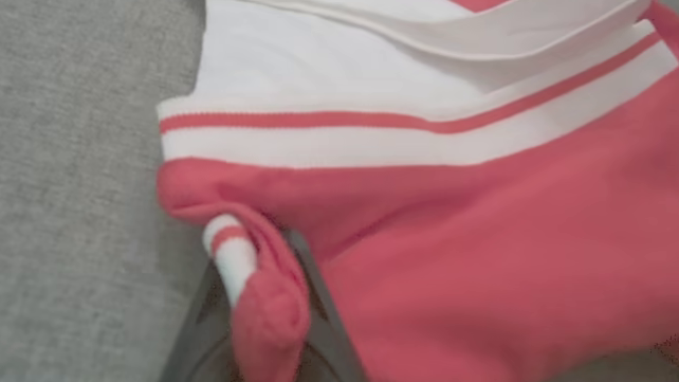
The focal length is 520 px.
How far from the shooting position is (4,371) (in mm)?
73

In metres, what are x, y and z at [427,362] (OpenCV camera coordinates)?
(0.015, 0.030, 0.091)

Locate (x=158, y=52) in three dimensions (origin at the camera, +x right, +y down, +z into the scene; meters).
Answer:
(-0.048, -0.037, 0.132)

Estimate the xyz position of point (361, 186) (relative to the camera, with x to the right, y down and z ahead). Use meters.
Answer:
(0.004, -0.001, 0.105)

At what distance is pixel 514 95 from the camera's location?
0.470 ft

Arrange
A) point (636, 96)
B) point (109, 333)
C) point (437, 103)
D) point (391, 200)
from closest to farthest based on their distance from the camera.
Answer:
point (109, 333)
point (391, 200)
point (437, 103)
point (636, 96)

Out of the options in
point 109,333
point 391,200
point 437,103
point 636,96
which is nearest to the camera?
point 109,333

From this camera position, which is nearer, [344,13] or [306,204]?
[306,204]

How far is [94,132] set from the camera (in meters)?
0.108

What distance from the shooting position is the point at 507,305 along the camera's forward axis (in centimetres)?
9.5

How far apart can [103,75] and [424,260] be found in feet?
0.283

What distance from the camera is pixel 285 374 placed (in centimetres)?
7.3

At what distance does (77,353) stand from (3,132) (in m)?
0.052

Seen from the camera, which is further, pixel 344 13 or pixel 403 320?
pixel 344 13

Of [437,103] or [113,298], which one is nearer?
[113,298]

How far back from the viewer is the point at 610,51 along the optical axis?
0.158m

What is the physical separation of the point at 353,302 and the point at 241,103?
0.048m

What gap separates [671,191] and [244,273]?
0.109 m

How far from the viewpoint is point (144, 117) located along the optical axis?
4.55 inches

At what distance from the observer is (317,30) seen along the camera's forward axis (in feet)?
0.474

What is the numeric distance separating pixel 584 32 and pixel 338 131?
0.079m

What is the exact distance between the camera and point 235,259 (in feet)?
0.273

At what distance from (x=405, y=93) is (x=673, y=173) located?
0.071 metres
